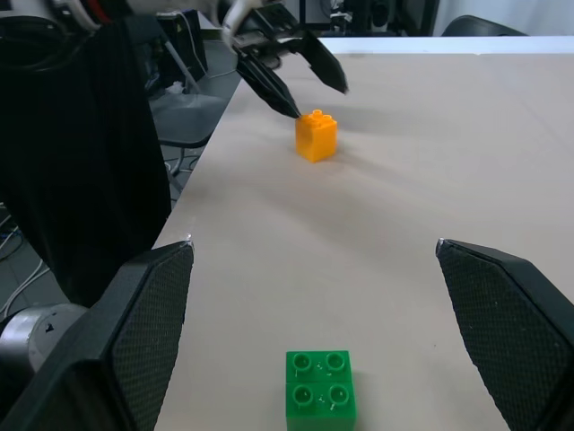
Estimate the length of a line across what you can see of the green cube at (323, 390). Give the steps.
True size ≈ 3.1 cm
Edge pixels: (285, 390), (354, 390)
Size in pixels = 354 − 285 = 69 px
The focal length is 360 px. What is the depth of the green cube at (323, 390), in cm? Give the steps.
Distance = focal length × true size / size in pixels = 360 × 3.1 / 69 = 16.2 cm
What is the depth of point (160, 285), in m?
0.08
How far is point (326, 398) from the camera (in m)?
0.15
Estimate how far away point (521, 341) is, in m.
0.07
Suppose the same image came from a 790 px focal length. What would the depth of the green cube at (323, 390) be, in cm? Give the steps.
Distance = focal length × true size / size in pixels = 790 × 3.1 / 69 = 35.5 cm
